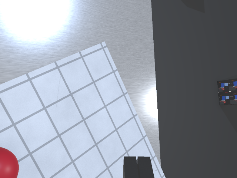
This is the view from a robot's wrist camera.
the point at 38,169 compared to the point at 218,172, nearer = The point at 38,169.
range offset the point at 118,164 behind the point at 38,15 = 38 mm.
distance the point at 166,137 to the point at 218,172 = 617 mm.
